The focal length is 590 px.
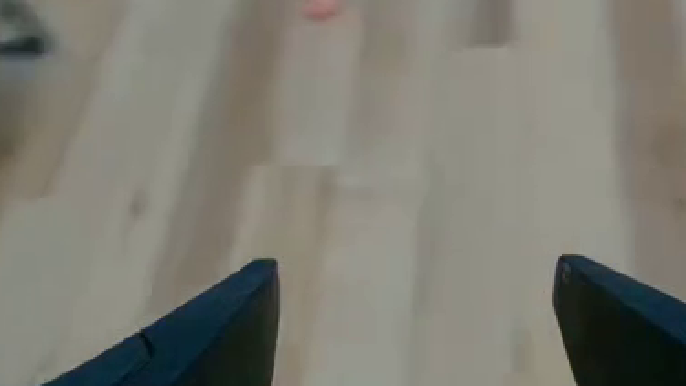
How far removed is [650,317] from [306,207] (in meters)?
0.225

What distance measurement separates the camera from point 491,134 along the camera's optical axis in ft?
0.975

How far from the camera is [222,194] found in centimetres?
30.5

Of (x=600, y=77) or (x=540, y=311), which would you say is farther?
(x=600, y=77)

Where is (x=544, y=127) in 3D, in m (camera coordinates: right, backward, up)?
(0.101, -0.294, 0.033)

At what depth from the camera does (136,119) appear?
0.336 meters

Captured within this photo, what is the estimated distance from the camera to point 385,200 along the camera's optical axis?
0.289 metres

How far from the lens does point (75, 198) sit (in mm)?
317

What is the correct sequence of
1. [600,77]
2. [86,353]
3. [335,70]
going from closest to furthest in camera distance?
[86,353] < [600,77] < [335,70]

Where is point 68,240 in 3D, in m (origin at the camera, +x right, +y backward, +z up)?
(-0.140, -0.306, -0.024)

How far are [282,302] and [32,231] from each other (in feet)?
0.468

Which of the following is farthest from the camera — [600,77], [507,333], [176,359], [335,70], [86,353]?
[335,70]

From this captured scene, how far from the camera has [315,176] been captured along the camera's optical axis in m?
0.302

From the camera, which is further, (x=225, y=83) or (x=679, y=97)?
(x=225, y=83)

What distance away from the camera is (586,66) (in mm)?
308

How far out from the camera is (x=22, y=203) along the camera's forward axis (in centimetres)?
32.1

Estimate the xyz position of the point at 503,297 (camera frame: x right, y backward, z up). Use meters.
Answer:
(0.071, -0.259, -0.046)

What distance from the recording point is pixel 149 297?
28.5 cm

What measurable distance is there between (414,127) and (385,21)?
0.077m

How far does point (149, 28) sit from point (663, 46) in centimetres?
29.8

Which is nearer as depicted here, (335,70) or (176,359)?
(176,359)

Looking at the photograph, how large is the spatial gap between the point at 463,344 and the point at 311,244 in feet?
0.276

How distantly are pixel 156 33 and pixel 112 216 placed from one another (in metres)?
0.124
